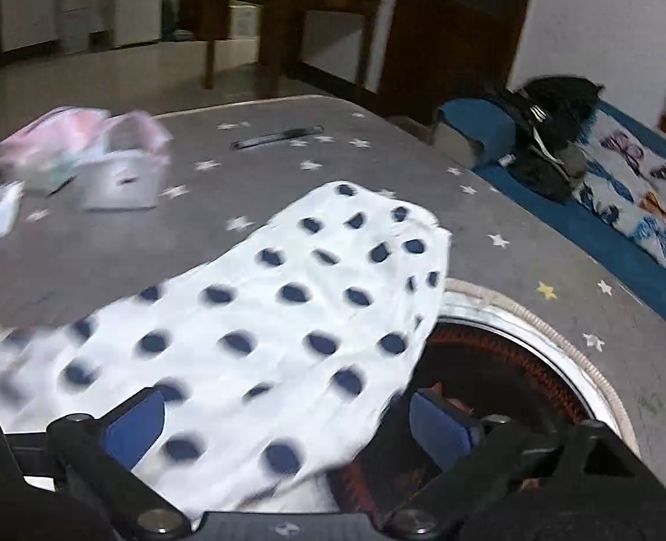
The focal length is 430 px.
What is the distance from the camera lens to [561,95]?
157.1 centimetres

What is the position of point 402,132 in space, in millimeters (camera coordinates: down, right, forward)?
(-221, 115, 670)

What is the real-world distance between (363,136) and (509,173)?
40.30 inches

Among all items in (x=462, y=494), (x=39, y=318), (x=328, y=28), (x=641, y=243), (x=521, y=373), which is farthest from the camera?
(x=328, y=28)

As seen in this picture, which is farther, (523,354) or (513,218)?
(513,218)

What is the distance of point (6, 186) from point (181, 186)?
201 millimetres

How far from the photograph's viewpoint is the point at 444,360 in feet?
1.060

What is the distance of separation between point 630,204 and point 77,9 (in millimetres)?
4711

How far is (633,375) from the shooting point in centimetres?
34.2

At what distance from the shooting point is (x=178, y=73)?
2.951 metres

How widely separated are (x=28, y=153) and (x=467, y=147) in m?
1.276

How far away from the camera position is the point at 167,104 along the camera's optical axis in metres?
2.424

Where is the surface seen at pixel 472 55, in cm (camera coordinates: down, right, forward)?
(-120.0, 81.0, 214.3)

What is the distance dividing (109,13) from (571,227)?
172.77 inches

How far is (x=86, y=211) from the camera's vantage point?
38.4cm

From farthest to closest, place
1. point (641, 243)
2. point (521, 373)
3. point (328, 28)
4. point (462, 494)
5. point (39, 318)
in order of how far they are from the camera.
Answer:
point (328, 28) → point (641, 243) → point (521, 373) → point (39, 318) → point (462, 494)

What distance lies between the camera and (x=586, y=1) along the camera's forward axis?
57.68 inches

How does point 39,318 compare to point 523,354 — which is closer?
point 39,318

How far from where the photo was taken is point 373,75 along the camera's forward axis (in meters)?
2.662

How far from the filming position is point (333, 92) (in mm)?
2965

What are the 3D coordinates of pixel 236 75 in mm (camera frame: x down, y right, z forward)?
(-1497, -705, 3028)

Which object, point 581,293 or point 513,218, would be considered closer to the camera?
point 581,293

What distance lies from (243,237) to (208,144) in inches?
8.12
